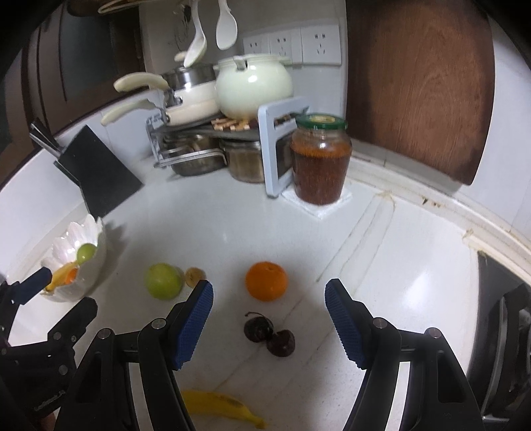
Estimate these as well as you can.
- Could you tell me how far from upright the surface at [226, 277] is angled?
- 90°.
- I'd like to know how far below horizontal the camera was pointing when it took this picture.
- 40°.
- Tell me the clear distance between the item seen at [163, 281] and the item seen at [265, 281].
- 85 millimeters.
